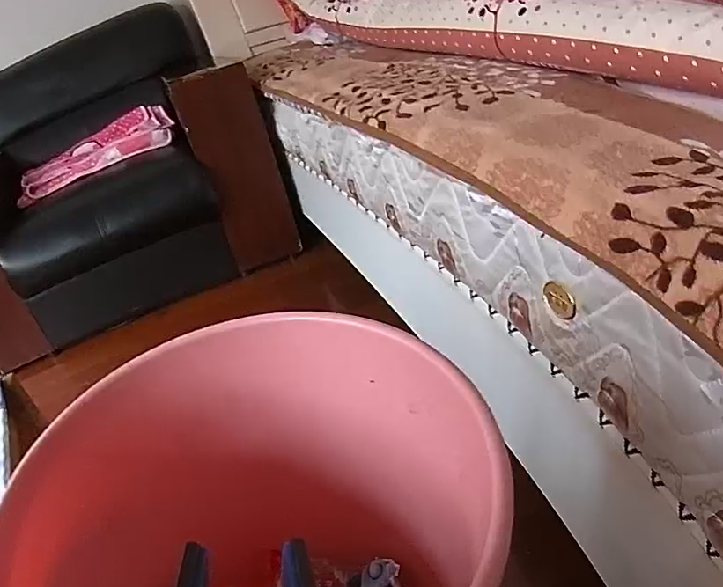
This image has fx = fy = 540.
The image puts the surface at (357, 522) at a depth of 0.3 m.
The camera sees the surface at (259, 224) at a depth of 1.4 m.
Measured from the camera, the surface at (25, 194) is 1.3 m away.
